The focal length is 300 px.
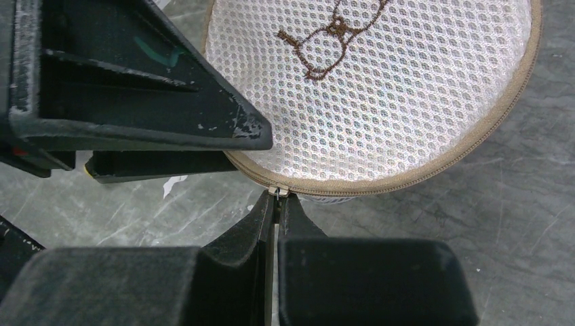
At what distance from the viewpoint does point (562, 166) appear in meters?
0.230

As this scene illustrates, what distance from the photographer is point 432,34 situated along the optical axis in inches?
5.14

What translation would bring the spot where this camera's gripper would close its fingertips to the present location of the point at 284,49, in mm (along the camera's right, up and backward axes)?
(1, 77, -4)

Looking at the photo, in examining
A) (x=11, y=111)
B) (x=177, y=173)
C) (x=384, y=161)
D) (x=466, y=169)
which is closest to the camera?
(x=11, y=111)

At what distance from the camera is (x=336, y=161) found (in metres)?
0.134

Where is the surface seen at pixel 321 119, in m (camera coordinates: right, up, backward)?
(0.014, 0.020, -0.141)

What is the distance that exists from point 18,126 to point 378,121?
0.127 m

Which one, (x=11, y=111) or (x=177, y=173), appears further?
(x=177, y=173)

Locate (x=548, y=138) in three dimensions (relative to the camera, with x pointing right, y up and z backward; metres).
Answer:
(0.208, 0.019, -0.236)

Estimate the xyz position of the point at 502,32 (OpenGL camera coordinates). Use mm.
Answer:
(86, 53, -119)

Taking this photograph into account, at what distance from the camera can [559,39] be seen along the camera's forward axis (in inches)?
9.90

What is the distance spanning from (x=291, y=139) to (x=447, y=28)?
85 millimetres

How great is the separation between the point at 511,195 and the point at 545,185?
26 millimetres

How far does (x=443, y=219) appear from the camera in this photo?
0.237 m

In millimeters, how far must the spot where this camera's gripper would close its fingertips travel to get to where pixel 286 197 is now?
21

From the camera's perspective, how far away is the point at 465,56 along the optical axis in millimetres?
125

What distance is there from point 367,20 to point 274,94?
2.26 inches

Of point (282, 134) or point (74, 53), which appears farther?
point (282, 134)

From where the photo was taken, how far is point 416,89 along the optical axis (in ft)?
0.431

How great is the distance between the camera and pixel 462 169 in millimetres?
242

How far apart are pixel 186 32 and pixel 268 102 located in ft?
0.748

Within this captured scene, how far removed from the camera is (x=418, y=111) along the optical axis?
129 millimetres

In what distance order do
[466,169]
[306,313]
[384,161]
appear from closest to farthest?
[306,313], [384,161], [466,169]

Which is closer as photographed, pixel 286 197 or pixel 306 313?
pixel 306 313

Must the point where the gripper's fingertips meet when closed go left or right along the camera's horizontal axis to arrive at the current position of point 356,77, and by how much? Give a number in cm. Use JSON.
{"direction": "right", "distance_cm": 3.6}

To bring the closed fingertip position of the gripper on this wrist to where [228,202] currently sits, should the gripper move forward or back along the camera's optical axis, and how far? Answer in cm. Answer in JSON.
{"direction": "forward", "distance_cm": 12.2}

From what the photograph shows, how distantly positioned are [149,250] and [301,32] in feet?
0.466
